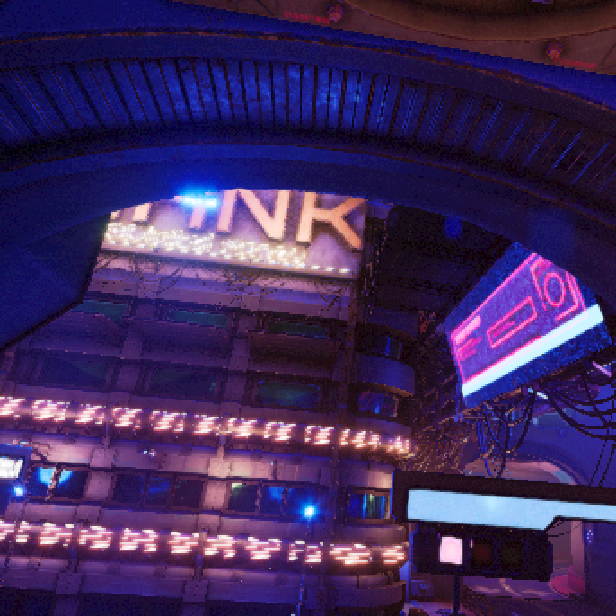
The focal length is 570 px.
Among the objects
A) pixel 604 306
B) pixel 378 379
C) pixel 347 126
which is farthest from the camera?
pixel 378 379

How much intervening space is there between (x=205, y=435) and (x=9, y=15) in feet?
78.9

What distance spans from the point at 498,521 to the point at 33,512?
22.7 meters

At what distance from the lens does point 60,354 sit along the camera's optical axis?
30042 millimetres

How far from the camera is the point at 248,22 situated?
19.3ft

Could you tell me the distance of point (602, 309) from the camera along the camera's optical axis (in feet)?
48.6

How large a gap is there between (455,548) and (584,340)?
740cm

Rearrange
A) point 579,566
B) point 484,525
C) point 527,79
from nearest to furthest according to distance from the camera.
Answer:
1. point 527,79
2. point 484,525
3. point 579,566

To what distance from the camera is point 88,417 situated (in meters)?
28.1

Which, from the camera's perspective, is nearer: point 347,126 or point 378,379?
point 347,126

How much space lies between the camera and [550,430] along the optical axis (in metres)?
50.0

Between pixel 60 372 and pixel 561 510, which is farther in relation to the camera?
pixel 60 372

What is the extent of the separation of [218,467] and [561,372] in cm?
1608

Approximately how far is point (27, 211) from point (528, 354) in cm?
1562

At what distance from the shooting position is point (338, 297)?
2985cm

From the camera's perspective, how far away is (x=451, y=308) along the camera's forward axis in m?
27.8

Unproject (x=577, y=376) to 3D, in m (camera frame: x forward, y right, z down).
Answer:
(18.88, 9.20, 2.28)

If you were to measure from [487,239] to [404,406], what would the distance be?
1379 cm

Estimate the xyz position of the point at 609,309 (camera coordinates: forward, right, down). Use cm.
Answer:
(1441, 805, 5)

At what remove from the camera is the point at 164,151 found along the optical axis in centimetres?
799

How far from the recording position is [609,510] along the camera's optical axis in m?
11.2

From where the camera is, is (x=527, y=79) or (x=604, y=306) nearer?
(x=527, y=79)

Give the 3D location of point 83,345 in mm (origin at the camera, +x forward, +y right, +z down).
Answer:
(29733, -10265, 1453)
